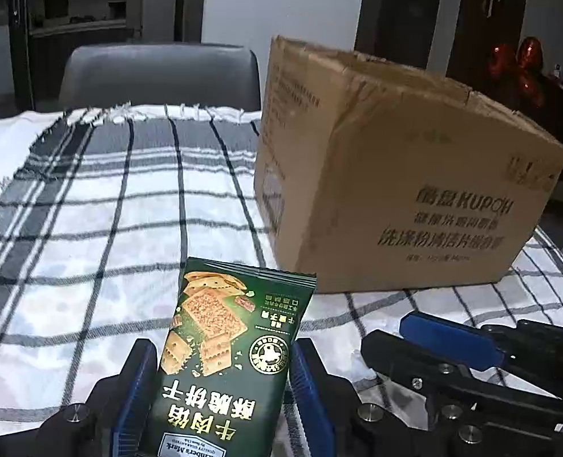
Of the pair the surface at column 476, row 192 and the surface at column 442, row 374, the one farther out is the surface at column 476, row 192.
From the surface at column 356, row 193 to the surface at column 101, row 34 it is 130 in.
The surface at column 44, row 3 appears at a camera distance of 96 in.
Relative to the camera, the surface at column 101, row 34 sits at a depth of 98 in.
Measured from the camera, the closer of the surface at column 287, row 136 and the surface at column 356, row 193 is the surface at column 356, row 193.
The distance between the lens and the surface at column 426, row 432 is 3 in.
